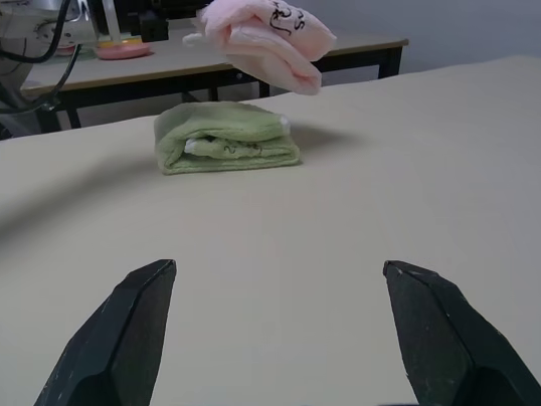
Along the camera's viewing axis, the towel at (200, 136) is 0.457 m out.
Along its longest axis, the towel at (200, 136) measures 0.156 m.
